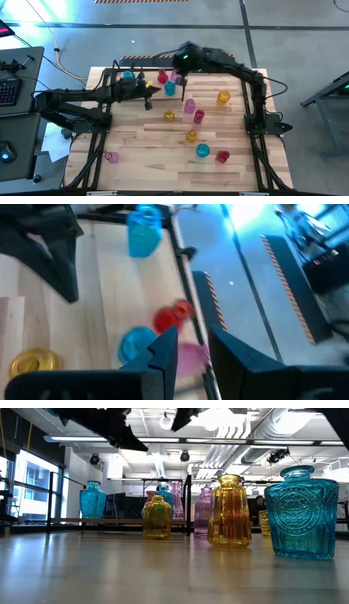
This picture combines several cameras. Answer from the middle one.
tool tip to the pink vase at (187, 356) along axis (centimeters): 16.2
